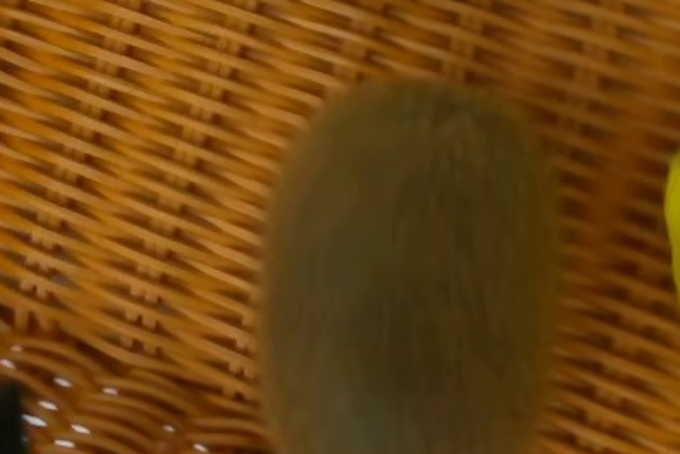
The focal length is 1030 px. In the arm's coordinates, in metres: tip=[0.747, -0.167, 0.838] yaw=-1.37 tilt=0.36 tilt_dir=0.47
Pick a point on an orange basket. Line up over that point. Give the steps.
Orange basket: at (55, 69)
Where the gripper would land: (400, 280)
Error right in the picture ≈ -0.078 m
Error up in the picture ≈ 0.048 m
Picture right, in the arm's axes = (cos(yaw), sin(yaw)) = (cos(-1.37), sin(-1.37)) = (0.199, -0.980)
Picture up, in the arm's axes = (-sin(yaw), cos(yaw)) = (0.980, 0.199)
Move = error right · picture right + error up · picture up = -0.078 · (0.199, -0.980) + 0.048 · (0.980, 0.199) = (0.032, 0.086) m
Target = tip + move = (0.747, -0.167) + (0.032, 0.086) = (0.779, -0.081) m
Distance to move = √(0.032² + 0.086²) = 0.092 m
Lined up already (within 0.02 m)? 0.092 ≥ 0.02, so no
